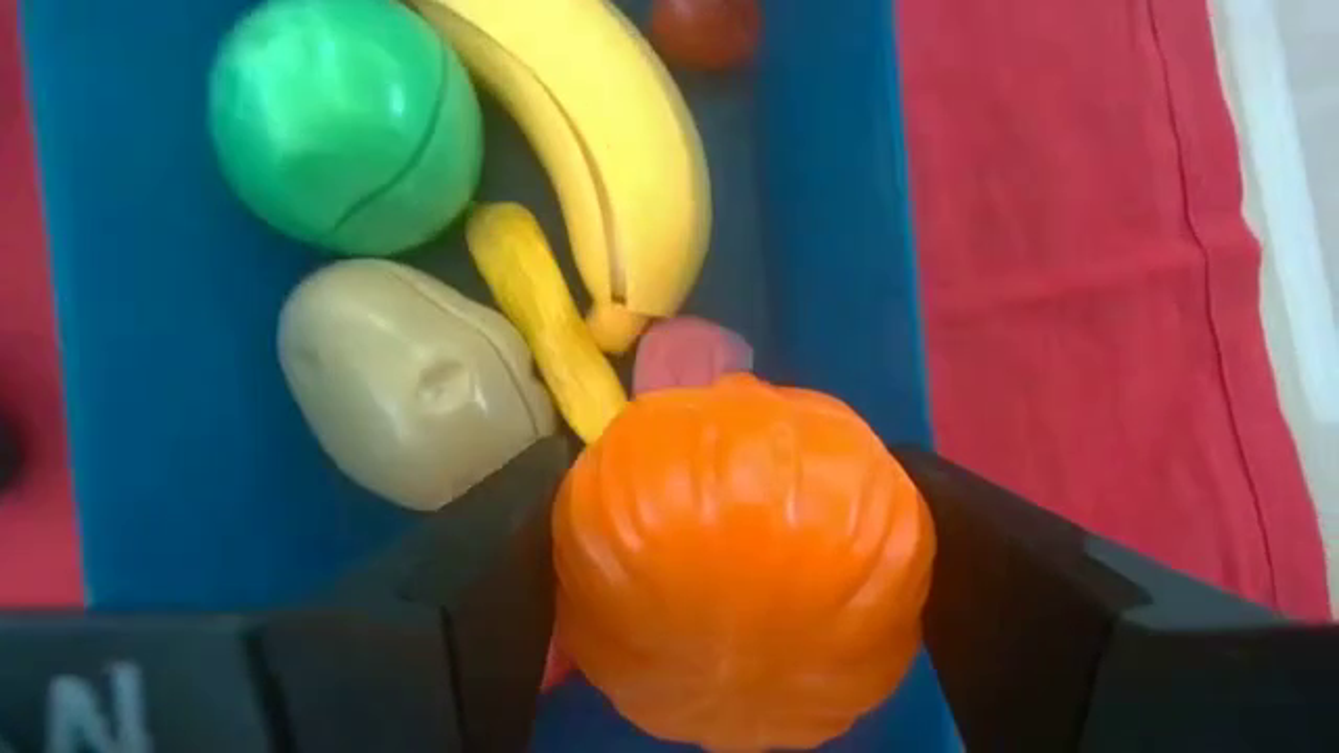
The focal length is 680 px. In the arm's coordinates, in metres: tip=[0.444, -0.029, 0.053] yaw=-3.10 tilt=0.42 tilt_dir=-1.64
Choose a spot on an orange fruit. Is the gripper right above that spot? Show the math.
Orange fruit: at (741, 555)
Spot straight below the gripper: (732, 487)
Error right in the picture ≈ -0.003 m
Error up in the picture ≈ -0.005 m
Picture right, in the arm's axes = (cos(yaw), sin(yaw)) = (cos(-3.10), sin(-3.10)) = (-0.999, -0.042)
Picture up, in the arm's axes = (-sin(yaw), cos(yaw)) = (0.042, -0.999)
Move = error right * picture right + error up * picture up = -0.003 * (-0.999, -0.042) + (-0.005) * (0.042, -0.999) = (0.003, 0.005) m
Goal = tip + move = (0.444, -0.029) + (0.003, 0.005) = (0.447, -0.024) m
Length of the move = sqrt(0.003^2 + 0.005^2) = 0.006 m
Lined up (within 0.02 m)? 0.006 < 0.02, so yes
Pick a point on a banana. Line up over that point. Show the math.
Banana: at (607, 155)
Spot straight below the gripper: (732, 487)
Error right in the picture ≈ -0.021 m
Error up in the picture ≈ 0.064 m
Picture right, in the arm's axes = (cos(yaw), sin(yaw)) = (cos(-3.10), sin(-3.10)) = (-0.999, -0.042)
Picture up, in the arm's axes = (-sin(yaw), cos(yaw)) = (0.042, -0.999)
Move = error right * picture right + error up * picture up = -0.021 * (-0.999, -0.042) + 0.064 * (0.042, -0.999) = (0.024, -0.063) m
Goal = tip + move = (0.444, -0.029) + (0.024, -0.063) = (0.468, -0.092) m
Length of the move = sqrt(0.024^2 + (-0.063)^2) = 0.067 m
Already lined up (within 0.02 m)? 0.067 >= 0.02, so no
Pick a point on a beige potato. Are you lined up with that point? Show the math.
Beige potato: at (409, 385)
Spot straight below the gripper: (732, 487)
Error right in the picture ≈ -0.058 m
Error up in the picture ≈ 0.016 m
Picture right, in the arm's axes = (cos(yaw), sin(yaw)) = (cos(-3.10), sin(-3.10)) = (-0.999, -0.042)
Picture up, in the arm's axes = (-sin(yaw), cos(yaw)) = (0.042, -0.999)
Move = error right * picture right + error up * picture up = -0.058 * (-0.999, -0.042) + 0.016 * (0.042, -0.999) = (0.059, -0.014) m
Goal = tip + move = (0.444, -0.029) + (0.059, -0.014) = (0.503, -0.043) m
Length of the move = sqrt(0.059^2 + (-0.014)^2) = 0.061 m
Lined up (within 0.02 m)? 0.061 >= 0.02, so no
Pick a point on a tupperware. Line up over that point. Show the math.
Tupperware: at (126, 452)
Spot straight below the gripper: (732, 487)
Error right in the picture ≈ -0.091 m
Error up in the picture ≈ 0.006 m
Picture right, in the arm's axes = (cos(yaw), sin(yaw)) = (cos(-3.10), sin(-3.10)) = (-0.999, -0.042)
Picture up, in the arm's axes = (-sin(yaw), cos(yaw)) = (0.042, -0.999)
Move = error right * picture right + error up * picture up = -0.091 * (-0.999, -0.042) + 0.006 * (0.042, -0.999) = (0.091, -0.002) m
Goal = tip + move = (0.444, -0.029) + (0.091, -0.002) = (0.535, -0.031) m
Length of the move = sqrt(0.091^2 + (-0.002)^2) = 0.091 m
Already lined up (within 0.02 m)? 0.091 >= 0.02, so no
